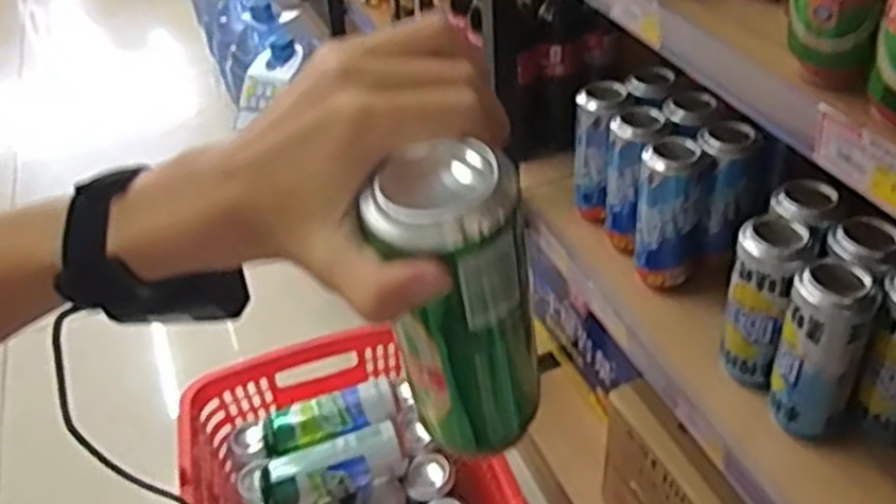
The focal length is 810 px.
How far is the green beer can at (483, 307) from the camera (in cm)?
36.7
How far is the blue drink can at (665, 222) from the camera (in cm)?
83.9
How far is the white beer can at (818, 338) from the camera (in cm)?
68.7
